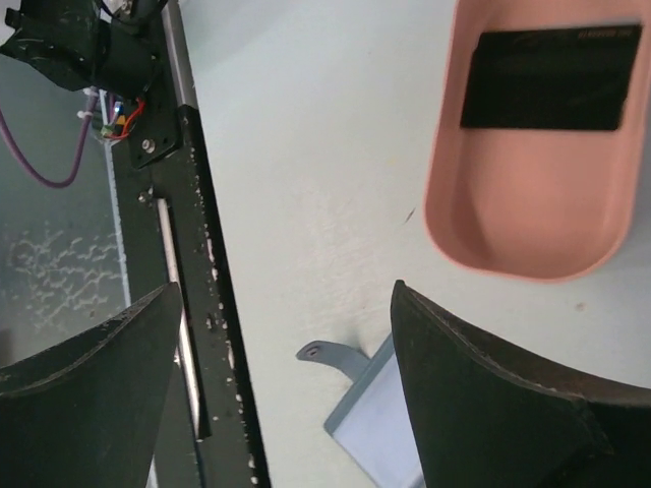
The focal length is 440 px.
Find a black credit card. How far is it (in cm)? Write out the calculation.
Location: (547, 75)
Edges: (551, 29), (551, 128)
Apparent size = 128 - 29 = 99 px
Real size ≈ 6.3 cm
Distance from the camera = focal length * real size / apparent size = 440 * 6.3 / 99 = 28.0 cm
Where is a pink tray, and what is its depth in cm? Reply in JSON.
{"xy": [532, 188], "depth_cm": 26.9}
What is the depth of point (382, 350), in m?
0.30
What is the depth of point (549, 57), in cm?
26.7
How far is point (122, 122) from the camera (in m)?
0.49
